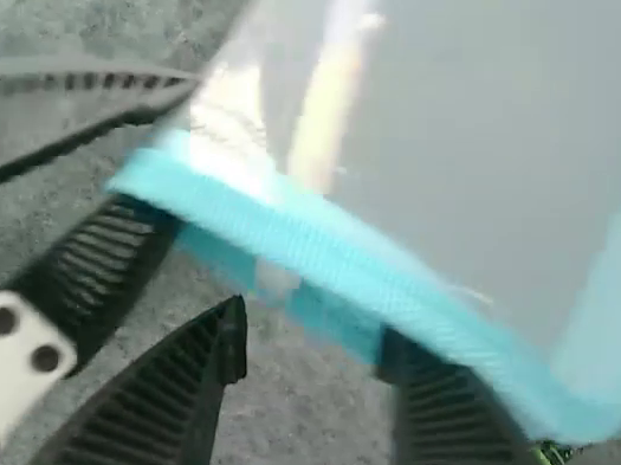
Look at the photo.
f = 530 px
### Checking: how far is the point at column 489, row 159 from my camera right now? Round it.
22 centimeters

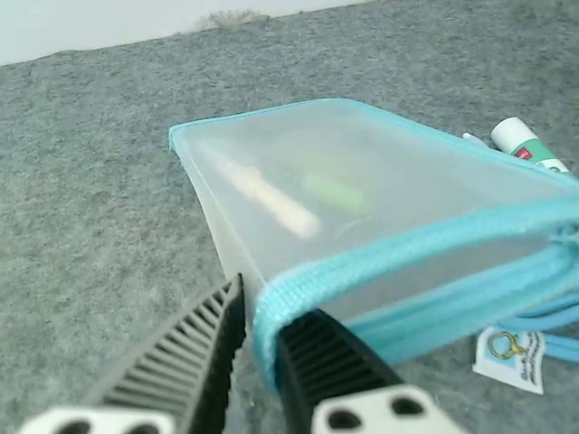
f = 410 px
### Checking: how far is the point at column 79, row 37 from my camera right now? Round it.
37 centimeters

